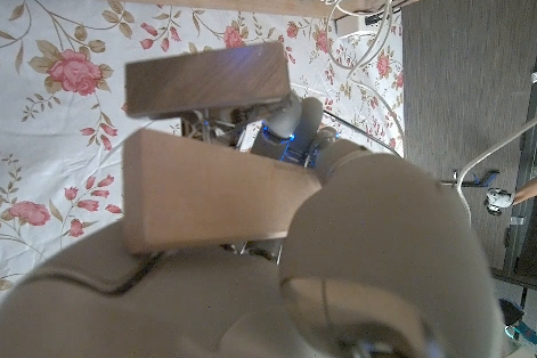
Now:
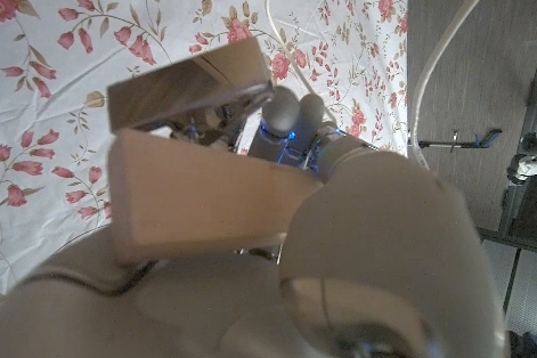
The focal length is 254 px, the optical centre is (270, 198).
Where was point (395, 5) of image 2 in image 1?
[391, 65]
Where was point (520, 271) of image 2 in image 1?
[528, 312]
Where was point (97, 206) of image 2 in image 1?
hidden
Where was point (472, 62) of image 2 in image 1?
[467, 108]
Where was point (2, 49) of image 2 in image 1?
[82, 115]
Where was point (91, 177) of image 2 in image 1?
hidden
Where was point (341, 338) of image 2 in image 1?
on the gripper
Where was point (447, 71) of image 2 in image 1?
[444, 115]
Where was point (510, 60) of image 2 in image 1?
[502, 108]
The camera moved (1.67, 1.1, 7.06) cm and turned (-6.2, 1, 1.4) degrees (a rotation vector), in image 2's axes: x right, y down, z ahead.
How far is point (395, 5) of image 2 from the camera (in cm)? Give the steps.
Match in image 1: (391, 65)
Lens distortion: small, but non-square pixels can throw off triangulation
Depth ≈ 81.1 cm
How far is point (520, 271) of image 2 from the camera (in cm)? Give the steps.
Match in image 1: (528, 312)
Lens distortion: small, but non-square pixels can throw off triangulation
Depth ≈ 158.6 cm
